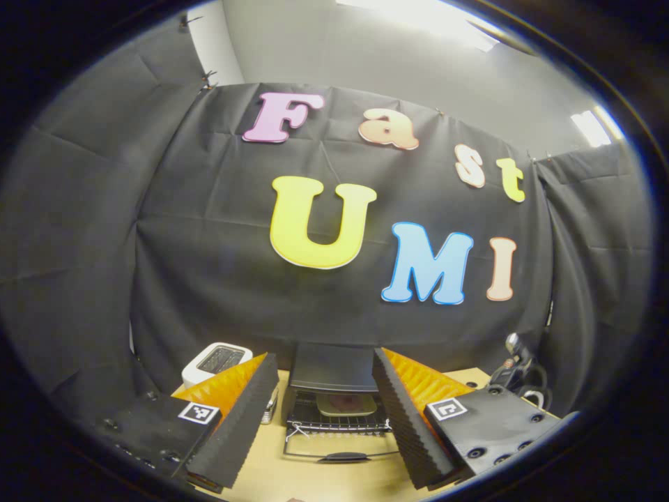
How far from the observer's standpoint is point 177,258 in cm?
63.3

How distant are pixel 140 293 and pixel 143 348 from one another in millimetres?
277

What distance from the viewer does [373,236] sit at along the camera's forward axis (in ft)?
2.53

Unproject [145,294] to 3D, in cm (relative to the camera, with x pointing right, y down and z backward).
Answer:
(-68.6, 17.9, -58.1)

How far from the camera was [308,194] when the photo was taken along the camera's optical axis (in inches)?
29.36

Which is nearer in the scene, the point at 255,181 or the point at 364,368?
the point at 364,368

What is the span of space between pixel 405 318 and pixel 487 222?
1.932ft

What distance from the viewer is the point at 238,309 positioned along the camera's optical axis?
0.68 m

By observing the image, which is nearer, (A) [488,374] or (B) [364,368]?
(B) [364,368]

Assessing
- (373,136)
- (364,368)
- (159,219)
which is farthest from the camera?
(373,136)

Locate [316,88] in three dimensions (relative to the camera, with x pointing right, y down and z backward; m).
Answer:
(-0.070, -0.889, -0.796)

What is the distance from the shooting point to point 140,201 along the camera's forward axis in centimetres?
54.8

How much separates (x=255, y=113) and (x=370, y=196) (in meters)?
0.65

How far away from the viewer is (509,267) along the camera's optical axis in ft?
2.62

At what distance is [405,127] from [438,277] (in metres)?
0.72

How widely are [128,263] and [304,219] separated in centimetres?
65.1

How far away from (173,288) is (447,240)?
3.422 ft

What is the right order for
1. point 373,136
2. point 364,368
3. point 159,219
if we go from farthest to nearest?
point 373,136 → point 159,219 → point 364,368

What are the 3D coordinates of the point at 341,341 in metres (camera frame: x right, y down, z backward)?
(0.030, 0.363, -0.732)

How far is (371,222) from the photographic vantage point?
772mm

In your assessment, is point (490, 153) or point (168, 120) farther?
point (490, 153)

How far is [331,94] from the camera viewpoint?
0.80m

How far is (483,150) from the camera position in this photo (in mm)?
831
